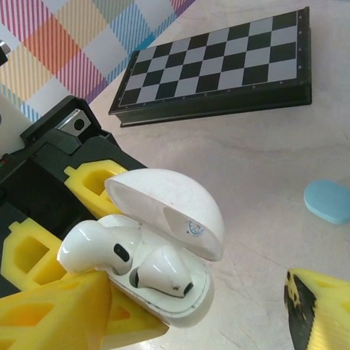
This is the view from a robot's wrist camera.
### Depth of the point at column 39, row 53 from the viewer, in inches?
24.6 inches

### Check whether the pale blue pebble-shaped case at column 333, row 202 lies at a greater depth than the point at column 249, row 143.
no

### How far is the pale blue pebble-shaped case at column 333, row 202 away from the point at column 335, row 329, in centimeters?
29.0 centimeters

